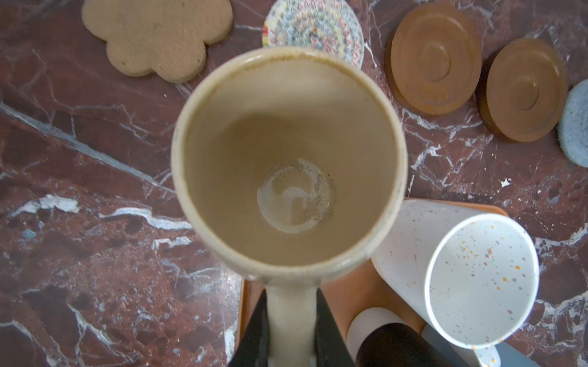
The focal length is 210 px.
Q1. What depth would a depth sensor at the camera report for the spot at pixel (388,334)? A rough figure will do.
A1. 8 inches

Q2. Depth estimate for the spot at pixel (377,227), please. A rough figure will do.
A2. 3 inches

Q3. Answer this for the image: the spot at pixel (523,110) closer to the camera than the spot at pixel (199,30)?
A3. no

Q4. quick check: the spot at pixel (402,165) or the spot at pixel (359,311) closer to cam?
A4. the spot at pixel (402,165)

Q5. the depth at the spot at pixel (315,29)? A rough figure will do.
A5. 8 inches

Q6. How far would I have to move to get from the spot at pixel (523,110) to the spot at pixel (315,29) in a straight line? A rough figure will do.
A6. 10 inches

